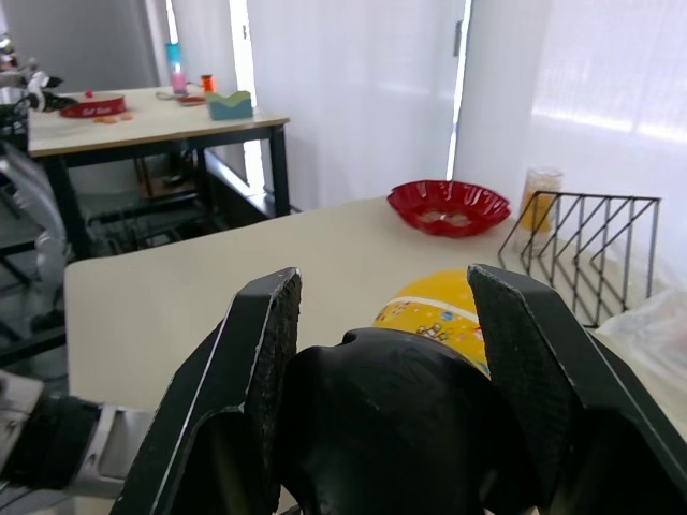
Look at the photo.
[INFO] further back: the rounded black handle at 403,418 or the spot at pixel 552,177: The spot at pixel 552,177
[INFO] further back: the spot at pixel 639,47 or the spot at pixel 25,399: The spot at pixel 639,47
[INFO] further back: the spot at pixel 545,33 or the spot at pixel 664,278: The spot at pixel 545,33
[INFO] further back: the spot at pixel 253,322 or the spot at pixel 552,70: The spot at pixel 552,70
